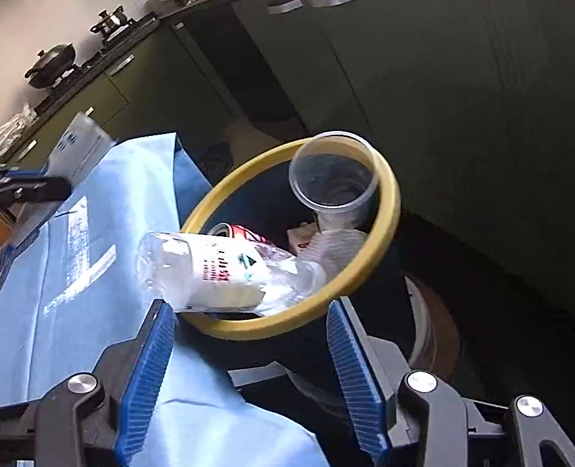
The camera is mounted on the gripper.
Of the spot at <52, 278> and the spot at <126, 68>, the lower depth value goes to the spot at <52, 278>.
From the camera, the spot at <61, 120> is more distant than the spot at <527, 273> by 878 mm.
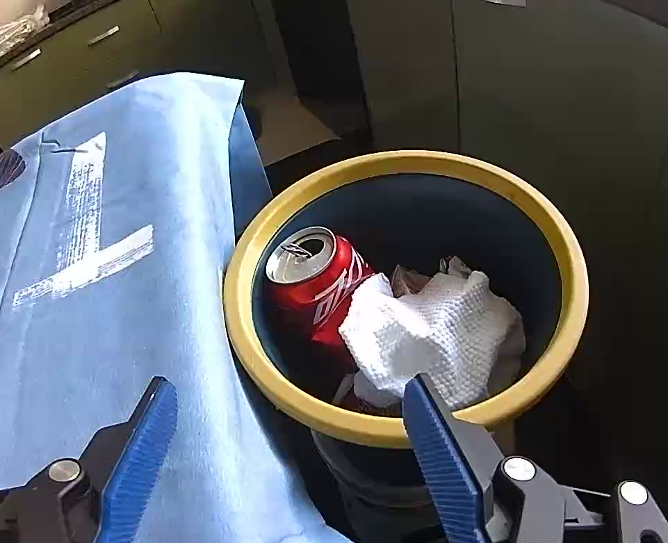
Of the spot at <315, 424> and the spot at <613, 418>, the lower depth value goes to the spot at <315, 424>.
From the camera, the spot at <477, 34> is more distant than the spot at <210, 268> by 331 mm.
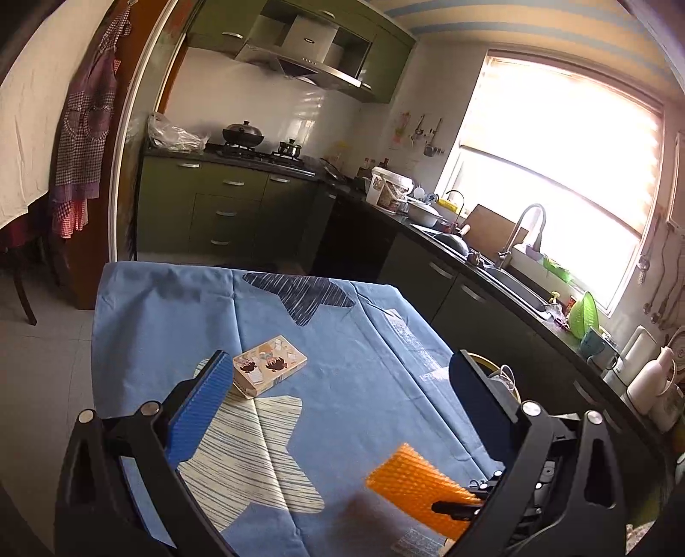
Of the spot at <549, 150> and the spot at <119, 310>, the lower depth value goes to the spot at <119, 310>.
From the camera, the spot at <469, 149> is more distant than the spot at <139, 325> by 1227 mm.
